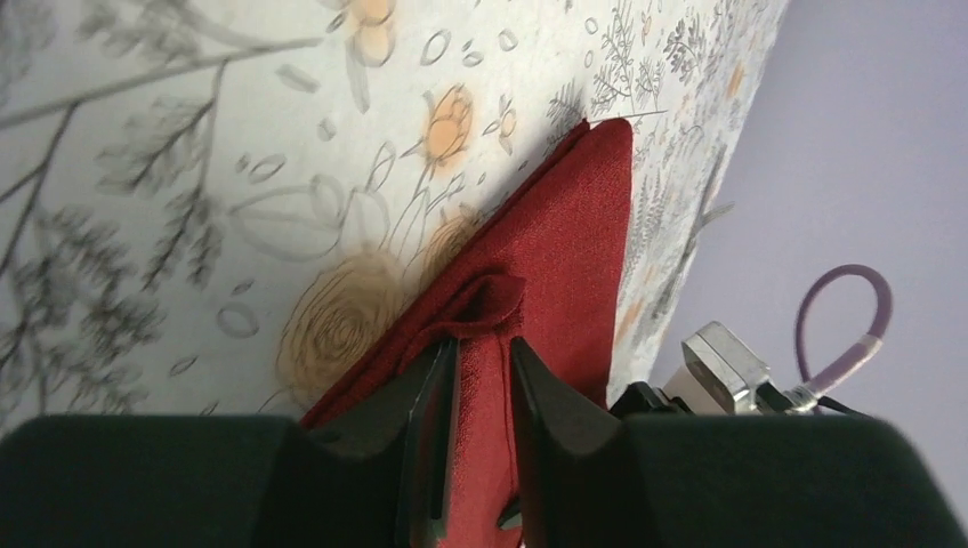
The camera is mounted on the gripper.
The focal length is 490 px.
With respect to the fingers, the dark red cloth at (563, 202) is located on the right.
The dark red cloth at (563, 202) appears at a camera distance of seventeen centimetres.
